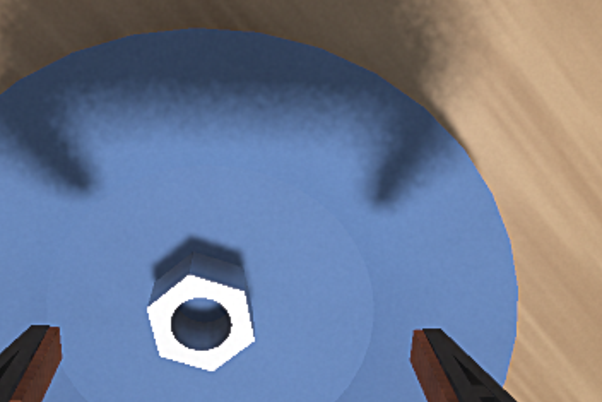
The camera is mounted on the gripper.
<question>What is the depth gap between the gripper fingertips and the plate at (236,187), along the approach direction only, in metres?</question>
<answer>0.048 m</answer>
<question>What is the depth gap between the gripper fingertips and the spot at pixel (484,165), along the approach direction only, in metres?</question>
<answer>0.052 m</answer>
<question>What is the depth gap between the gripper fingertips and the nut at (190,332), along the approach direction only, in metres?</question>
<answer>0.041 m</answer>
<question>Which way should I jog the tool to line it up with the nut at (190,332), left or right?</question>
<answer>Left</answer>
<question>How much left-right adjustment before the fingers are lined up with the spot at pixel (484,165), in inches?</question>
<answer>Right: 2.7 in</answer>
